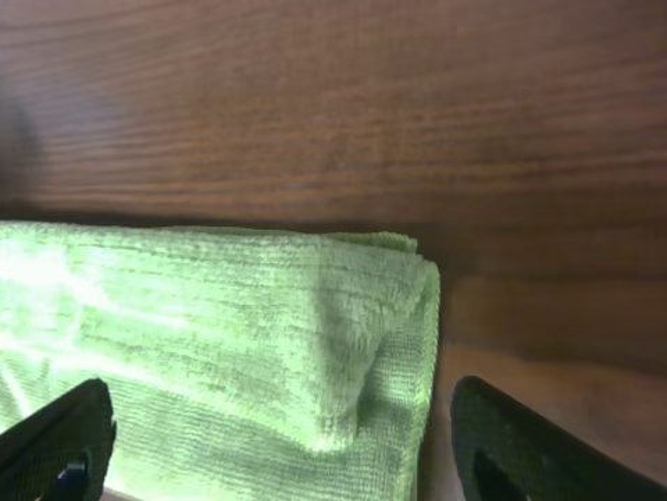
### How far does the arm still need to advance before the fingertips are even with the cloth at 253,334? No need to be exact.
Approximately 7 centimetres.

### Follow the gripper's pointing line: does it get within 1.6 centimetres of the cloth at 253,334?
no

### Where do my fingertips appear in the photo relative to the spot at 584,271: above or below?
Below.

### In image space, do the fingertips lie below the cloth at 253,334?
Yes.

